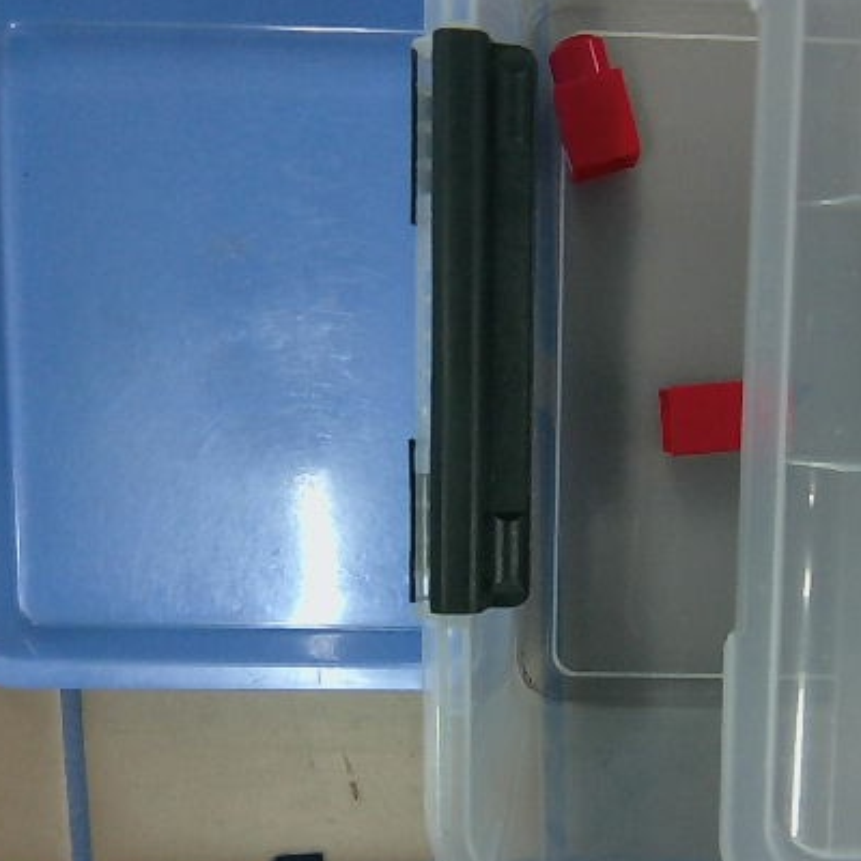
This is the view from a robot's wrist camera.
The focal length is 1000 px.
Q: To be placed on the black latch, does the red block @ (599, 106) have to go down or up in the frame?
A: Down.
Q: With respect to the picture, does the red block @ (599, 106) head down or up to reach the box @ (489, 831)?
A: Down.
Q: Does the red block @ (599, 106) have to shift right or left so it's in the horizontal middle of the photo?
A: Left.
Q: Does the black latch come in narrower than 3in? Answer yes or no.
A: Yes.
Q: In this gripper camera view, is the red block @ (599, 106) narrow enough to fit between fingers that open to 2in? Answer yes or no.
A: Yes.
